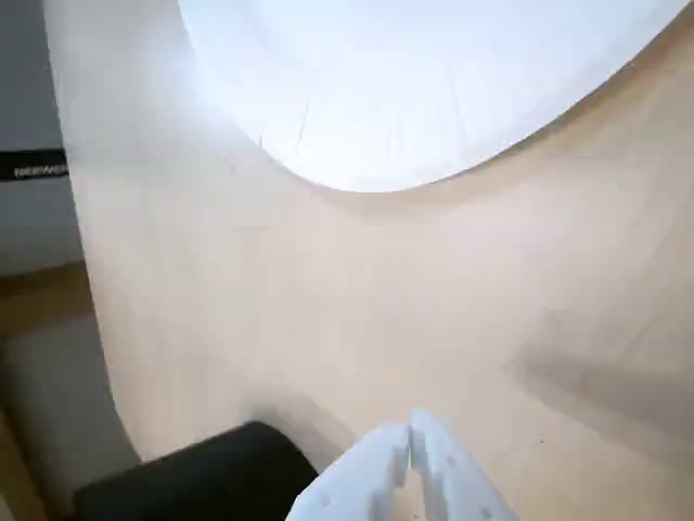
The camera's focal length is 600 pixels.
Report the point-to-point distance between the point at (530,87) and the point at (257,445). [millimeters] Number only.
204

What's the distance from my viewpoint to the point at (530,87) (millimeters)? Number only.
127

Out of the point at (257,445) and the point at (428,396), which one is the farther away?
point at (257,445)

